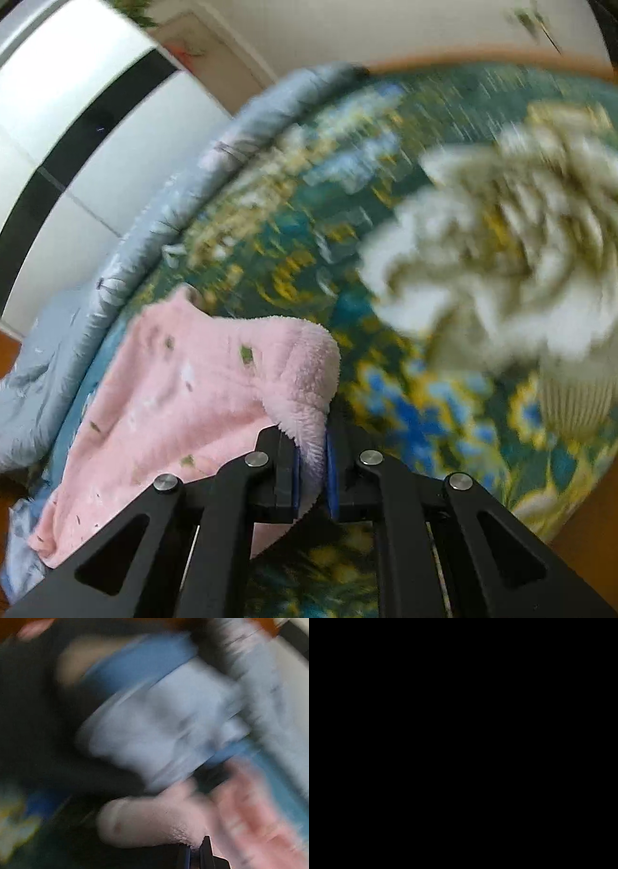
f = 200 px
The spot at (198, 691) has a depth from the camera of 27.4 cm.
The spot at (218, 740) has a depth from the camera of 31.3 cm.
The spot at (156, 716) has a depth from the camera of 18.1 cm.
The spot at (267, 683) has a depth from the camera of 70.7 cm.
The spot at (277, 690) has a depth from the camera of 81.0 cm.
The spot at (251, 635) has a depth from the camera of 61.3 cm.
